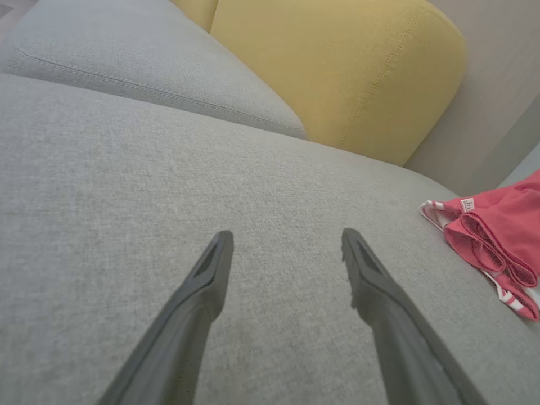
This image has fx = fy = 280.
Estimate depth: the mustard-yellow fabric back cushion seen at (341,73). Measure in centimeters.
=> 62.9 cm
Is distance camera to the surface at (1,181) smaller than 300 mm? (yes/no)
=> Yes
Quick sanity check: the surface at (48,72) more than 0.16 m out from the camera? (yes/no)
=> Yes
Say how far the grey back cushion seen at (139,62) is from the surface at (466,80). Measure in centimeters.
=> 75.5 cm
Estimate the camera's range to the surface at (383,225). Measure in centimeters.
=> 23.9 cm
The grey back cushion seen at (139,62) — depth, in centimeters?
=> 45.1 cm
